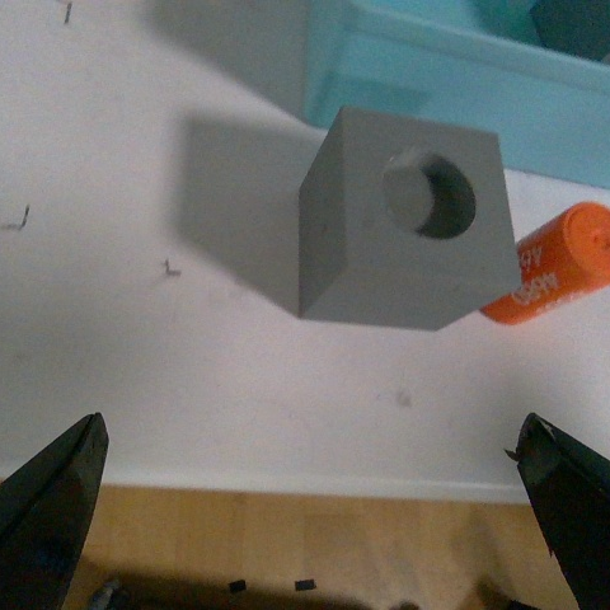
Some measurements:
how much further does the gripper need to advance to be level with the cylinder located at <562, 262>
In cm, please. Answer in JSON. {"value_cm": 16.3}
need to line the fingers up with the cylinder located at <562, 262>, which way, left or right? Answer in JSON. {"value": "right"}
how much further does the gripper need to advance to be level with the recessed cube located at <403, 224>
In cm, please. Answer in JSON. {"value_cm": 16.6}
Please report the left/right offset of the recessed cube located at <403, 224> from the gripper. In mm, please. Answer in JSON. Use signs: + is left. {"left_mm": -65}
